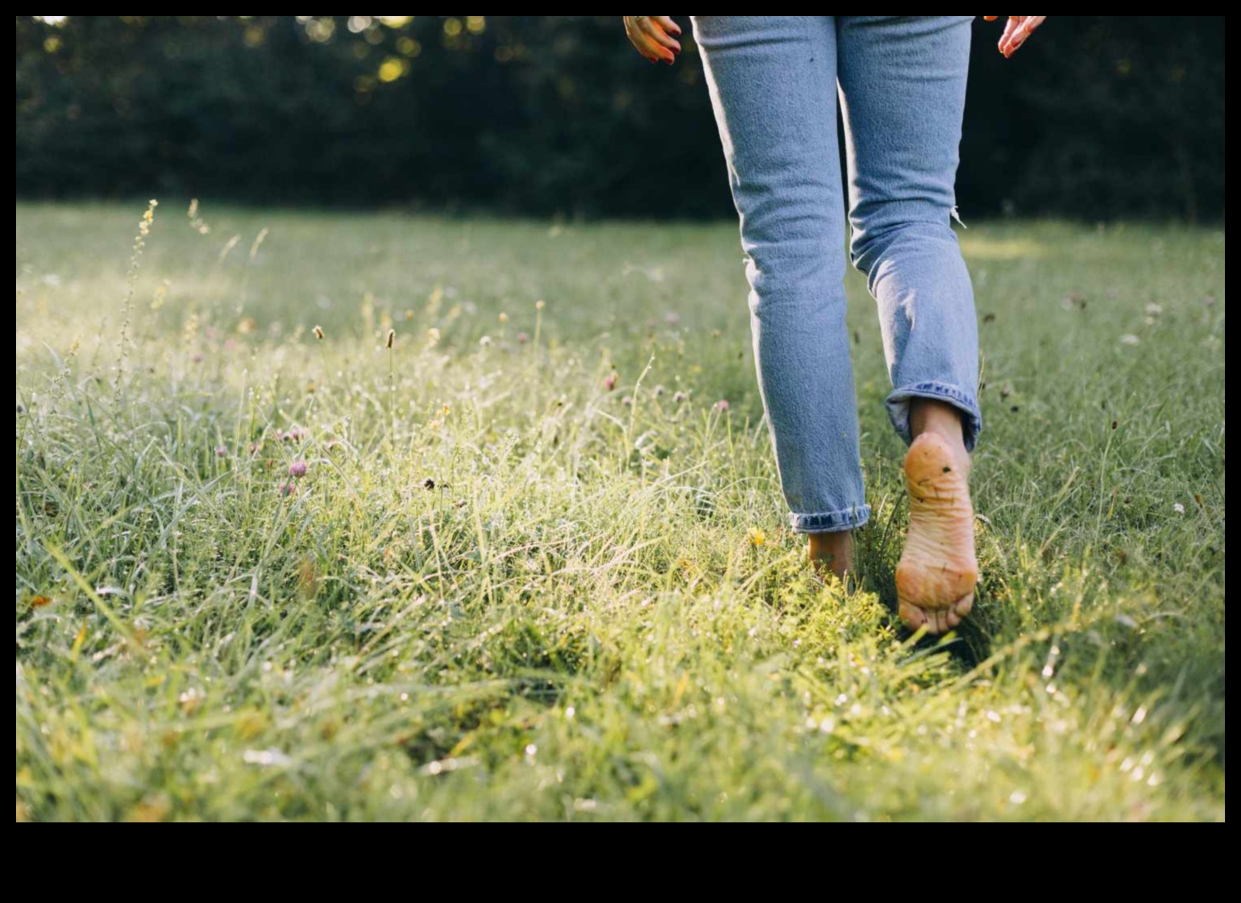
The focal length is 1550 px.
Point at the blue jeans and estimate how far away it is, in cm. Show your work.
Position in the image: (809, 225)
Edge pixels: (836, 16), (861, 523)
Size in pixels = √((861 - 836)² + (523 - 16)²) = 508 px
True size ≈ 61.0 cm
Depth = focal length · true size / size in pixels = 1550 · 61.0 / 508 = 186.1 cm
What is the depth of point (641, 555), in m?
1.997
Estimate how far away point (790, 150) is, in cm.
184.5
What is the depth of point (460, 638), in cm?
176.7
